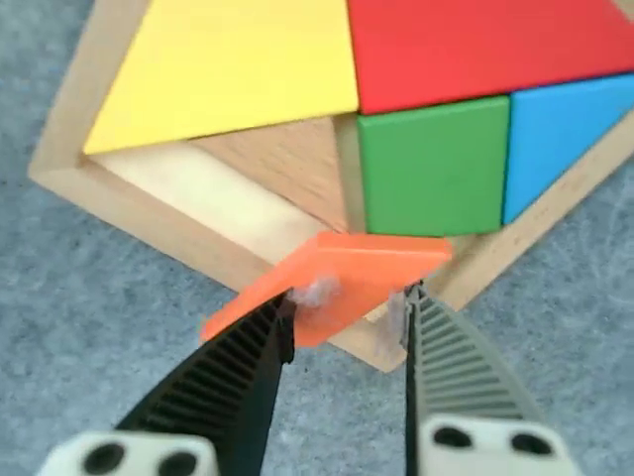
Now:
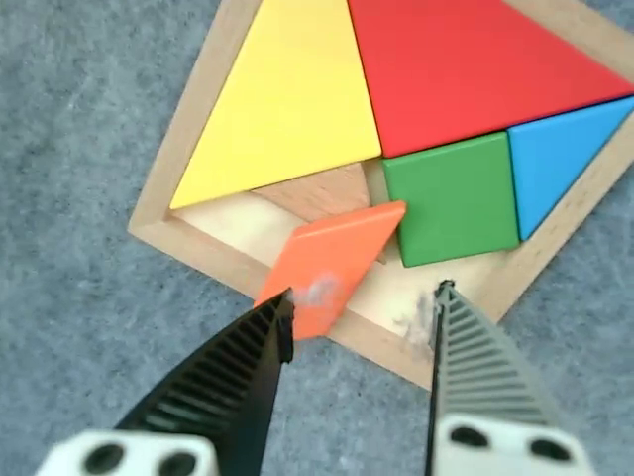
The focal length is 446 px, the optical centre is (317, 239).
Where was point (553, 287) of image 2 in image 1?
[524, 273]
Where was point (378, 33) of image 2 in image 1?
out of view
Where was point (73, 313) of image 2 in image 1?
out of view
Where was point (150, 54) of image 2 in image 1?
out of view
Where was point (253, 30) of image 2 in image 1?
out of view
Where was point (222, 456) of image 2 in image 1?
on the gripper
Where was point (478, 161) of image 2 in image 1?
[472, 129]
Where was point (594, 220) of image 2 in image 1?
[584, 207]
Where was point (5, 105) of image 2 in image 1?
out of view
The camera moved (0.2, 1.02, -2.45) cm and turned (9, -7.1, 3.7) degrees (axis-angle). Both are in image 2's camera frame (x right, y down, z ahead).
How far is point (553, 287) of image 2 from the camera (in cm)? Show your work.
In image 1: (524, 273)
Lens distortion: small
Corrected for the turn = (524, 273) rotated by (-9, 7.1, -3.7) degrees = (606, 333)
Shift in x = 606 - 553 = 53 px
Pixels from centre = 606 - 317 = 289 px
Depth = (focal length × move right - pixels from centre × move ahead) / shift = (446 × 0.2 - 289 × (-2.45)) / 53 = (89.2 - (-708.05)) / 53 = 797.25 / 53 = 15.0 cm
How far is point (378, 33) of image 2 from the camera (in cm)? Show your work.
In image 1: out of view, so can't triangulate
Depth ≈ 11.8 cm
